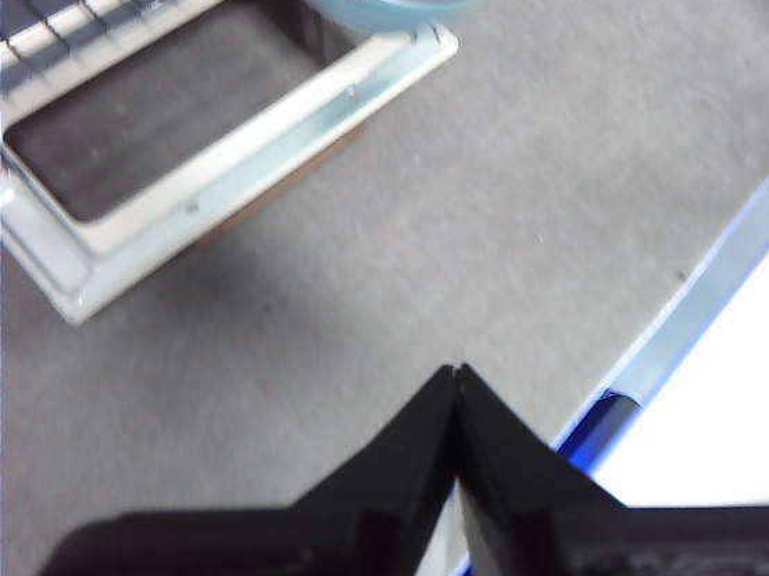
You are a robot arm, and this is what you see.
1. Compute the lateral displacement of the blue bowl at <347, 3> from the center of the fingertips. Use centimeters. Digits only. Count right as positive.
-5.5
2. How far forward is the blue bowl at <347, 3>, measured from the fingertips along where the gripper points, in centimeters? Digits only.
24.1
